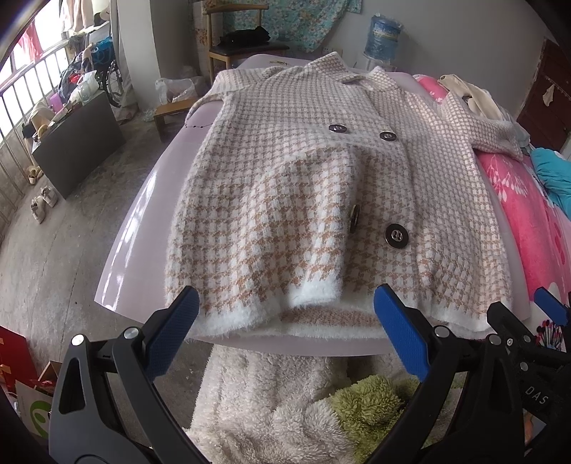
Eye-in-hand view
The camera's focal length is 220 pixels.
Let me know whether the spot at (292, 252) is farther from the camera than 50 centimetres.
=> no
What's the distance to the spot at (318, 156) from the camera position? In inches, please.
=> roughly 9.2 inches
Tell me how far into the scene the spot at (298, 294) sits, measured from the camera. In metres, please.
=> roughly 0.180 metres
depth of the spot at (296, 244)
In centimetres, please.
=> roughly 19.7 centimetres
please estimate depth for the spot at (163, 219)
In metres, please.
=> roughly 0.227 metres
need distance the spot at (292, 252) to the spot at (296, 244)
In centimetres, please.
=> roughly 0.8 centimetres
